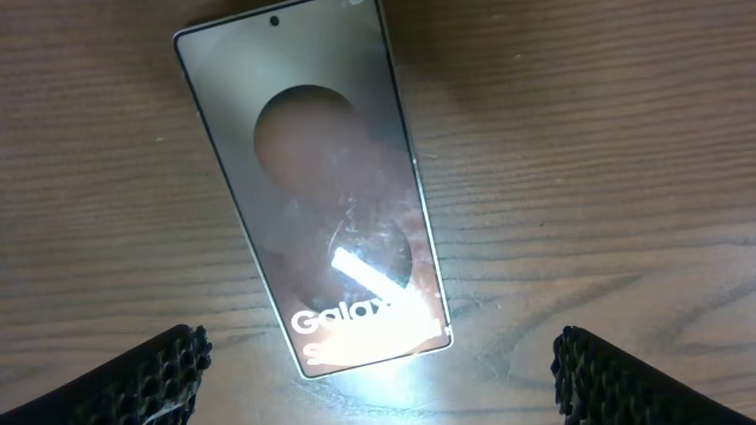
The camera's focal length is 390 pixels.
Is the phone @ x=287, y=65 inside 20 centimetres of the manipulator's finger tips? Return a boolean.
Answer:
true
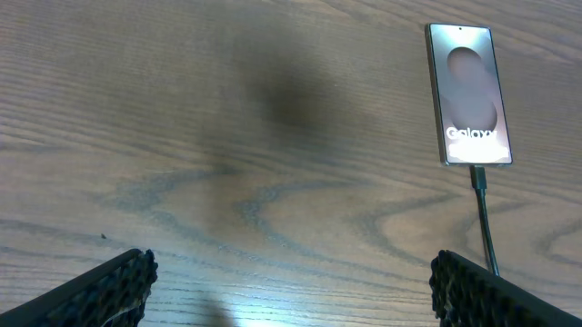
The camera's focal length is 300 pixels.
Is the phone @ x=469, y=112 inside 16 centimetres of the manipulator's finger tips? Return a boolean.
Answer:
false
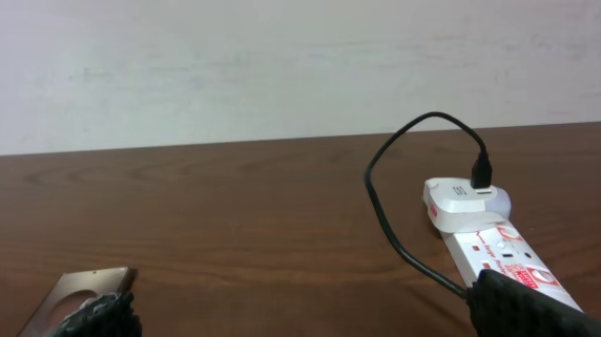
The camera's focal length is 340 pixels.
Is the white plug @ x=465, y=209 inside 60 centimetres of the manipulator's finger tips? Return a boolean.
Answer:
true
